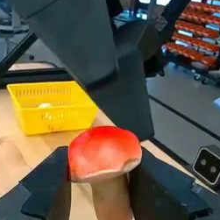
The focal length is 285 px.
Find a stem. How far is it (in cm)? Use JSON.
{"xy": [108, 184], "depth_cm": 9.5}
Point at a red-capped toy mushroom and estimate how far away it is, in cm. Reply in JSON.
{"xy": [105, 152], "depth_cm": 8.7}
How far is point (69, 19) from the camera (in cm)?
10.1
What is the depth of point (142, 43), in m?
0.15
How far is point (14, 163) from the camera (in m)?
0.42
